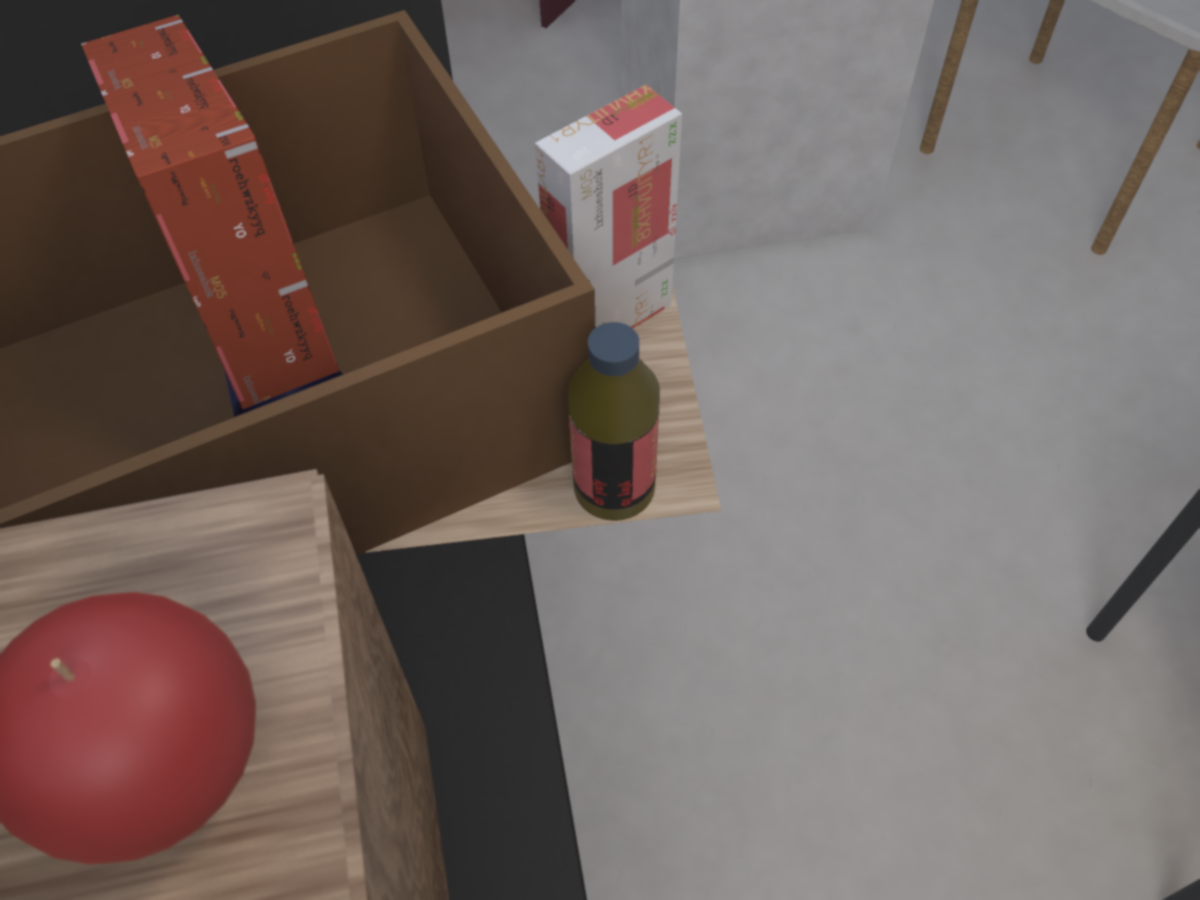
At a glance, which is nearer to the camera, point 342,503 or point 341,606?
point 341,606

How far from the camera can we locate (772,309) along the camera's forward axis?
1.988m

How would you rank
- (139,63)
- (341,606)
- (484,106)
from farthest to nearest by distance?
(484,106)
(139,63)
(341,606)

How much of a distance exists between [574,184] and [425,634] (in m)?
0.300

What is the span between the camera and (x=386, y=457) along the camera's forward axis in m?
0.691

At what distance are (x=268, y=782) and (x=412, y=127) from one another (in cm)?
61.7

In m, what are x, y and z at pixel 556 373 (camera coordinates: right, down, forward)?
(-0.027, -0.048, 0.708)

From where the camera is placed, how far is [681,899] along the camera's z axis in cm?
144.5

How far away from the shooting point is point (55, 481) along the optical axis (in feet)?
2.597

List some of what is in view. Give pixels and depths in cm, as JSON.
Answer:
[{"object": "bottle", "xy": [614, 425], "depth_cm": 67.9}]

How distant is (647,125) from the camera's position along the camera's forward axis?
2.349 ft

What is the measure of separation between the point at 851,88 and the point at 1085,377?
620 millimetres

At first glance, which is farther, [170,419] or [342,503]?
[170,419]

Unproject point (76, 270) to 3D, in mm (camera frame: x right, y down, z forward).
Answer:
(-387, -133, 838)

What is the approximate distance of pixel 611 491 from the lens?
74.0 centimetres

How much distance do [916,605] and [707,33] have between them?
895 millimetres

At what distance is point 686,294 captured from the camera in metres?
2.010

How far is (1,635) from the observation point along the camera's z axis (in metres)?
0.417
